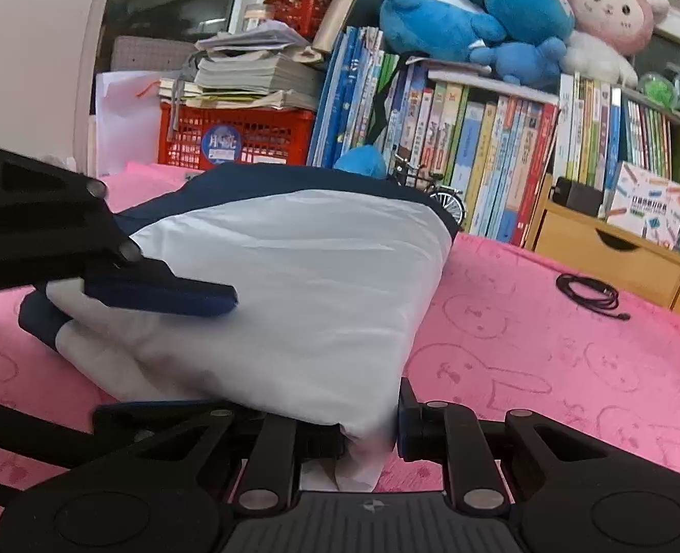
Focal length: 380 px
How far is the surface at [622, 252] from me, looking through this camera? (Unit: inches) Leave out the unit. 17.7
How far is the surface at [294, 16] from me, looking through this camera? (Unit: inches) Leave out the unit. 21.6
How far is the surface at [299, 44] from me, looking through this camera? (Unit: inches) Leave out the unit. 21.2
